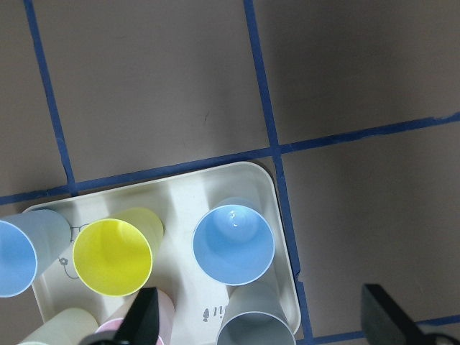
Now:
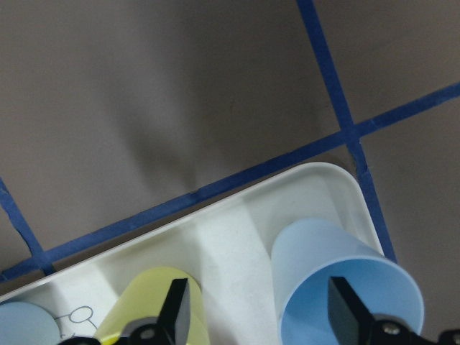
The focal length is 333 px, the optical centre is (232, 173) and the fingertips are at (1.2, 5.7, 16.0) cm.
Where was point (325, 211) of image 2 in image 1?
[252, 196]
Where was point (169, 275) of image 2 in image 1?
[145, 215]
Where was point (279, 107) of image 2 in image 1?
[234, 125]
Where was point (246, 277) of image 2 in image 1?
[194, 229]
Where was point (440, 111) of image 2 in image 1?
[335, 147]
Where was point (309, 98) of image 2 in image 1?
[253, 123]
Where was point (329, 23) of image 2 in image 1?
[272, 81]
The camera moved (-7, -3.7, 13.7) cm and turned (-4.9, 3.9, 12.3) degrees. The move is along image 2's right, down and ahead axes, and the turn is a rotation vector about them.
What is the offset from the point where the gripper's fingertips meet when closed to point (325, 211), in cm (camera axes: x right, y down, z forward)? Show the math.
Match in image 1: (252, 196)
Lens distortion: small
Corrected for the turn = (252, 196) rotated by (4.9, -3.9, -12.3) degrees = (231, 165)
Disparity in x = 231 − 325 = -94 px
Pixels from centre = 231 − 232 = -1 px
Depth = (focal length × move right − pixels from centre × move ahead) ÷ disparity = (333 × (-7) − (-1) × 13.7) ÷ (-94) = (-2331 − (-13.7)) ÷ (-94) = -2317.3 ÷ (-94) = 24.7 cm
Right of the camera = (x − centre x) × depth ÷ focal length = (325 − 232) × 24.7 ÷ 333 = 6.9 cm
Down from the camera = (y − centre y) × depth ÷ focal length = (211 − 173) × 24.7 ÷ 333 = 2.8 cm
From the fingertips = (right, down, depth) − fingertips = (6.9, 2.8, 24.7) − (1.2, 5.7, 16.0) = (5.7, -2.9, 8.7) cm
Between the fingers? no
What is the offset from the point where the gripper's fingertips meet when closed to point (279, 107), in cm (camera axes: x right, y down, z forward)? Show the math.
Match in image 1: (234, 125)
Lens distortion: small
Corrected for the turn = (234, 125) rotated by (4.9, -3.9, -12.3) degrees = (198, 99)
Disparity in x = 198 − 279 = -81 px
Pixels from centre = 198 − 232 = -34 px
Depth = (focal length × move right − pixels from centre × move ahead) ÷ disparity = (333 × (-7) − (-34) × 13.7) ÷ (-81) = (-2331 − (-465.8)) ÷ (-81) = -1865.2 ÷ (-81) = 23.0 cm
Right of the camera = (x − centre x) × depth ÷ focal length = (279 − 232) × 23.0 ÷ 333 = 3.2 cm
Down from the camera = (y − centre y) × depth ÷ focal length = (107 − 173) × 23.0 ÷ 333 = -4.6 cm
From the fingertips = (right, down, depth) − fingertips = (3.2, -4.6, 23.0) − (1.2, 5.7, 16.0) = (2.0, -10.3, 7.0) cm
Between the fingers? no
